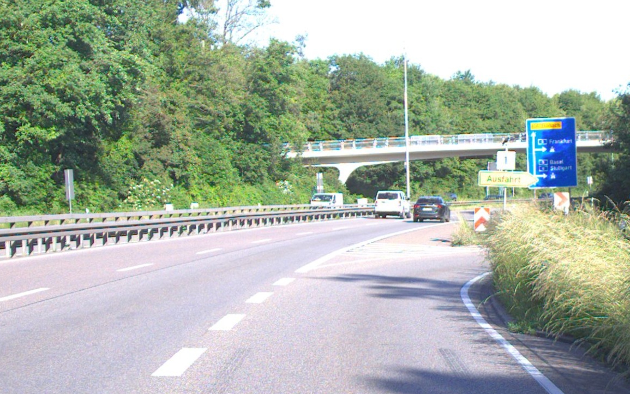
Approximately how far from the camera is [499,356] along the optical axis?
59.5 ft

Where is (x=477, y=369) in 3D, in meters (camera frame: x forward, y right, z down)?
(16.77, 1.46, 1.54)

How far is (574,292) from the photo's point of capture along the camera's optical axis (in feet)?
61.3

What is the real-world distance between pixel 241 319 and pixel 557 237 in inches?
169

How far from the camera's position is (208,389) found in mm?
14847

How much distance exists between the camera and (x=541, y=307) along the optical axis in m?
22.9

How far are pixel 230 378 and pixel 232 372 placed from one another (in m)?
0.57

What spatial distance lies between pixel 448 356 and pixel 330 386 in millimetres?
3040

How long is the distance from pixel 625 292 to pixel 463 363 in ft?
8.38

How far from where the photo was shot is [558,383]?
51.2 feet

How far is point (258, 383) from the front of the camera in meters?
15.5

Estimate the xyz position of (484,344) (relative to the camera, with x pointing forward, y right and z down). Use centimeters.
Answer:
(1964, 179, 154)

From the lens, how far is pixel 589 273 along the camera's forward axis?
59.6 feet

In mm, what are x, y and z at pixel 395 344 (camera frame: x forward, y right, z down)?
(19600, 849, 1533)

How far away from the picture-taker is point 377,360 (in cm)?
1774

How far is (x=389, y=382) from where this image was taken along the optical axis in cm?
1556
